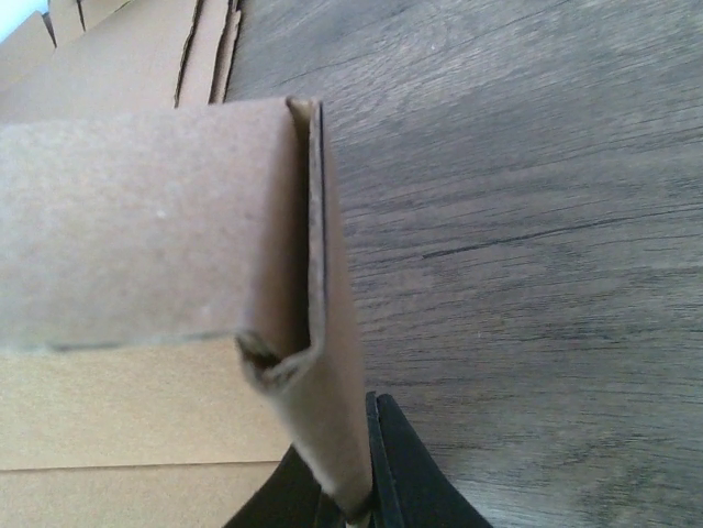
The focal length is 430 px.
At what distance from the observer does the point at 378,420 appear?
7.9 centimetres

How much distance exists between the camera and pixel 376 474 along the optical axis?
0.222ft

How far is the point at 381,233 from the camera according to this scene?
0.202 meters

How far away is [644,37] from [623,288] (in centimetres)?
10.3

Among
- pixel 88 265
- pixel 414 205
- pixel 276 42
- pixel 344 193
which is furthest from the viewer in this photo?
pixel 276 42

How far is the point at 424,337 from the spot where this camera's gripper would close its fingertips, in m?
0.084

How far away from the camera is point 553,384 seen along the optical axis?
0.474ft

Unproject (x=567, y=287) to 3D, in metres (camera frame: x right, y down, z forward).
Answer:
(0.078, 0.008, 0.152)

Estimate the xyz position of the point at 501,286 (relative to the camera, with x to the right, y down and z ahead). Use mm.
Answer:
(59, 9, 165)

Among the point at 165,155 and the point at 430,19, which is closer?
the point at 165,155

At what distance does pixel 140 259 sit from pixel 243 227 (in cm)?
1.6

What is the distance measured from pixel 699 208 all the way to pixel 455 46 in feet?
0.444

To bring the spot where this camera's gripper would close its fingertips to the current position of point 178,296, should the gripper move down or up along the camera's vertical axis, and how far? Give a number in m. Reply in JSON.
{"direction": "up", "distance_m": 0.030}

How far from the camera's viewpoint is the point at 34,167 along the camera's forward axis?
0.081 m

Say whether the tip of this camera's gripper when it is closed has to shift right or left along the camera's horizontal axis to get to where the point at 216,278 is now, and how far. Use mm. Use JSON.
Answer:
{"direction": "left", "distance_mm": 20}

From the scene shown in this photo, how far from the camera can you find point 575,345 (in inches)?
5.70

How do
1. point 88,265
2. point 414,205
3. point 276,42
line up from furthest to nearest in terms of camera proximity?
point 276,42 > point 414,205 > point 88,265

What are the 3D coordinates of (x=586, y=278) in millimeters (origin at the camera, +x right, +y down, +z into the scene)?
(83, 5, 150)

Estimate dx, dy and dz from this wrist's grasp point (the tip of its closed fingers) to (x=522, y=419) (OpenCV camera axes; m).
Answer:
(0.058, 0.019, 0.051)

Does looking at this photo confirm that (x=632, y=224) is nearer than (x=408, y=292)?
Yes

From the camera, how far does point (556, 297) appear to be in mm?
153

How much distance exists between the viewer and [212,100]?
0.314 metres

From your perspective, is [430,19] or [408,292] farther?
[430,19]

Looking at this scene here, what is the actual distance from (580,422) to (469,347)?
44 mm

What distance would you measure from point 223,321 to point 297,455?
2.6cm

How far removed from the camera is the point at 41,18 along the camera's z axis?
0.561 metres

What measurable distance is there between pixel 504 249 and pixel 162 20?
0.408 m
